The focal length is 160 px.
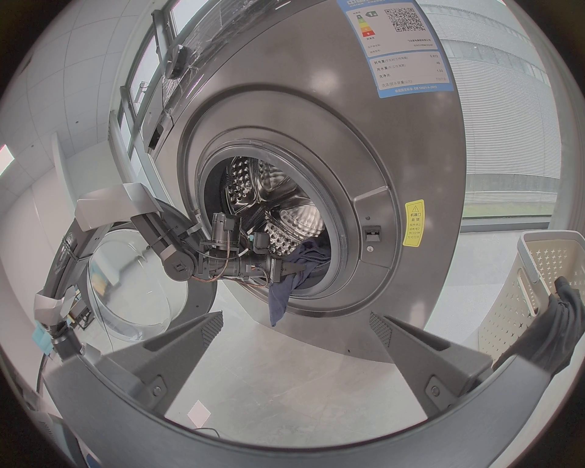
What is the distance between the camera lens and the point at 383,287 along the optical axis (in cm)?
20.4

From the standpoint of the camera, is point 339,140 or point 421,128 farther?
point 339,140

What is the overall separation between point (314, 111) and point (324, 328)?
0.432m

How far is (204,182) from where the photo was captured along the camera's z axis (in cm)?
26.8

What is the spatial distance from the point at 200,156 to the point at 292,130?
0.190 meters

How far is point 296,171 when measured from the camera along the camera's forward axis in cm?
17.3

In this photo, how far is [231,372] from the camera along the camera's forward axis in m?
0.456

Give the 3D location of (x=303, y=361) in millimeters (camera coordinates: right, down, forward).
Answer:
(36, 433, 446)

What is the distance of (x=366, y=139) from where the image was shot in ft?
0.398

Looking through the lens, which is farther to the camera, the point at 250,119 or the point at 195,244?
the point at 195,244

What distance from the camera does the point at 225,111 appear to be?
16.9 cm

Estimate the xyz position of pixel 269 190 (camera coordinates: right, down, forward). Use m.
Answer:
(-0.091, -0.165, 0.590)

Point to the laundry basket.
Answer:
(536,256)

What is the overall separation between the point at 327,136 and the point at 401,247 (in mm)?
144

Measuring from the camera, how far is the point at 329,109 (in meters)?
0.120

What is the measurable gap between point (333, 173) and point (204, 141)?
0.710 feet

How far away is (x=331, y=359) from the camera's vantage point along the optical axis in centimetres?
42.5

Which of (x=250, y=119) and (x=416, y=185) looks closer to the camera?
(x=416, y=185)
